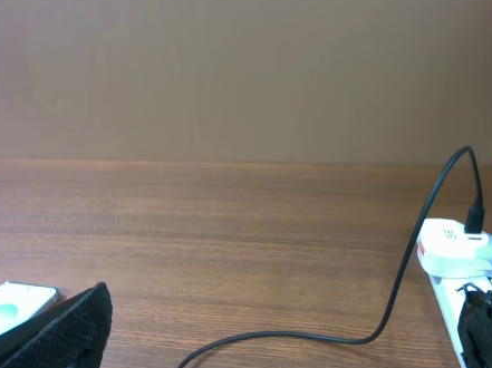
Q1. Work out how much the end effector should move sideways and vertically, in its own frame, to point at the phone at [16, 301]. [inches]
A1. 10.1 left; 7.1 down

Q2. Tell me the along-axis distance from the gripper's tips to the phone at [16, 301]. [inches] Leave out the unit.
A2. 7.3

